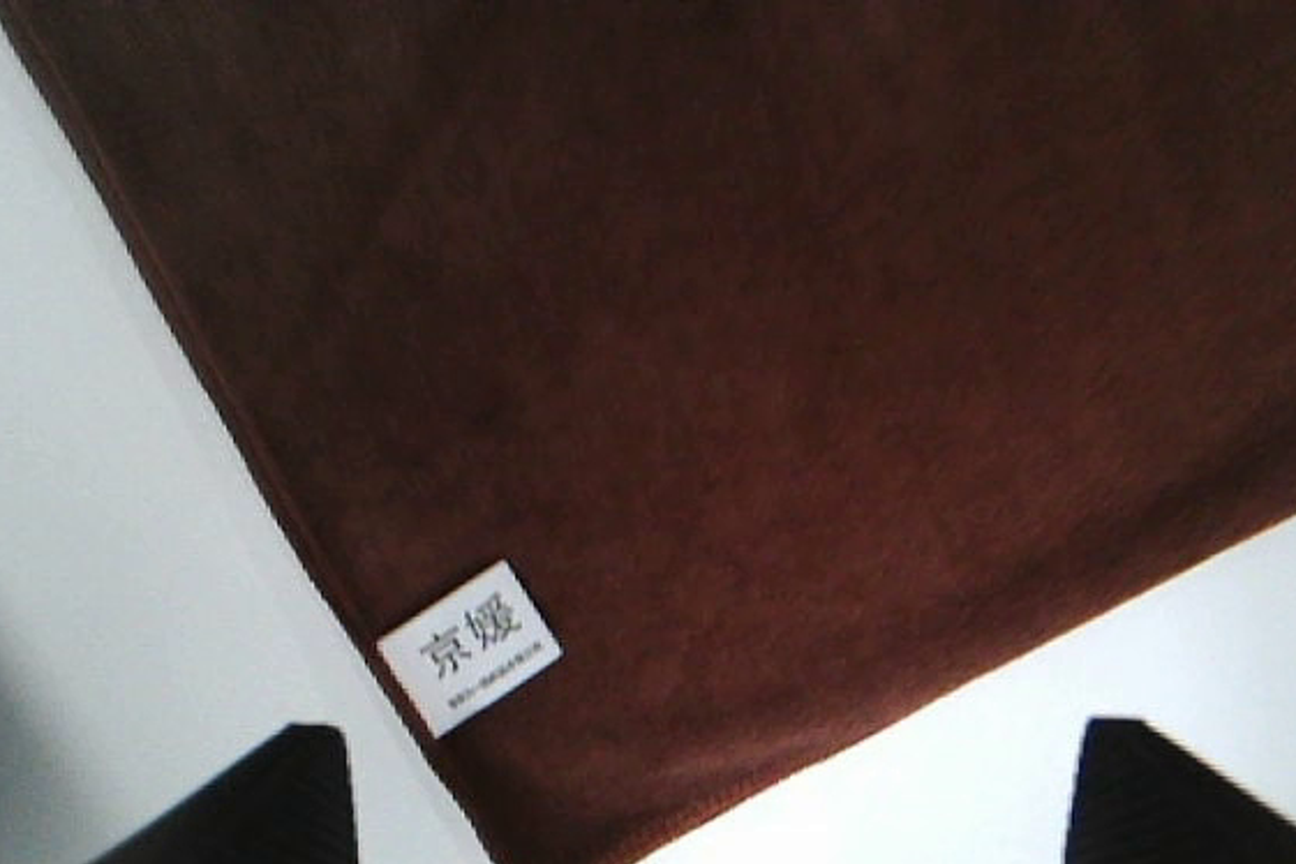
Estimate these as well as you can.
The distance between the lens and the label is 27 centimeters.
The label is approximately 4 centimeters in width.
